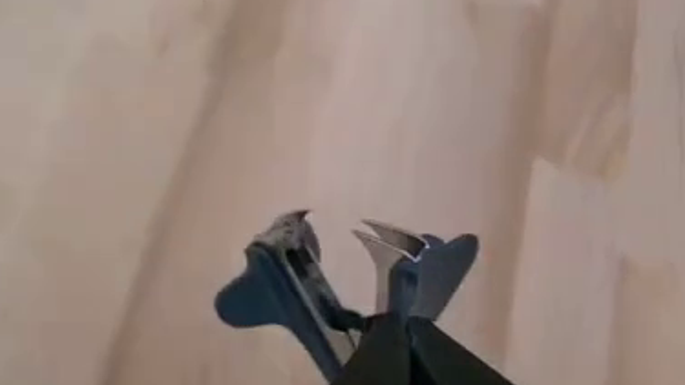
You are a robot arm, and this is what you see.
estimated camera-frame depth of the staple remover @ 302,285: 139 millimetres
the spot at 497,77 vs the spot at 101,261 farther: the spot at 497,77
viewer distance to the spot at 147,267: 201 millimetres
